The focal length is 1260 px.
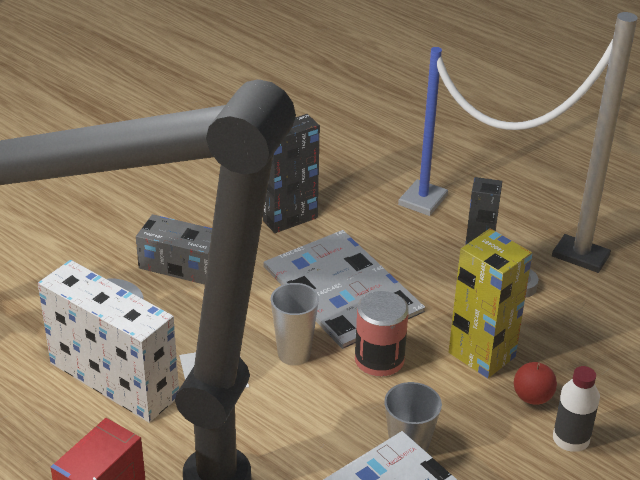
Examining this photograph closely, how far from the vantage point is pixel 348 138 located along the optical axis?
2.334m

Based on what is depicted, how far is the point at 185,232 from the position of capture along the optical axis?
200.0 centimetres

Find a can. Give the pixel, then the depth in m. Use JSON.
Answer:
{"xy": [381, 333], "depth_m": 1.794}

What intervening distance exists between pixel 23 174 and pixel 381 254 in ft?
2.534

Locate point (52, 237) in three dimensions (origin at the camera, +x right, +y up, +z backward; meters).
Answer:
(-0.444, 0.004, -2.091)

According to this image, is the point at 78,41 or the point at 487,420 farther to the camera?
the point at 78,41

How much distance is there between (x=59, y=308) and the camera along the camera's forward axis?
69.36 inches

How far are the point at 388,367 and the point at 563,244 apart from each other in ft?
1.397

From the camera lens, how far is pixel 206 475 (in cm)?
163.9

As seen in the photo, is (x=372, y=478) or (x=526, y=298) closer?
(x=372, y=478)

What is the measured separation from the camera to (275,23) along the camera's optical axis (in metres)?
2.663

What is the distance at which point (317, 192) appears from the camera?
210.9 cm

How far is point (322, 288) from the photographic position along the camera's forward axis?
1989 mm

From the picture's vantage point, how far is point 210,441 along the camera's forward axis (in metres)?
1.594

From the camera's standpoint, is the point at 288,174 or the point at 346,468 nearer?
the point at 346,468

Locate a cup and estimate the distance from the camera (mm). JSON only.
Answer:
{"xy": [294, 321], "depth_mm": 1800}

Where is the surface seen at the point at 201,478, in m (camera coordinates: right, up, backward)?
(-0.155, -0.313, -1.651)

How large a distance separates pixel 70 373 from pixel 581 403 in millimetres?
731

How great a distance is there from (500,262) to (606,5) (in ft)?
3.958
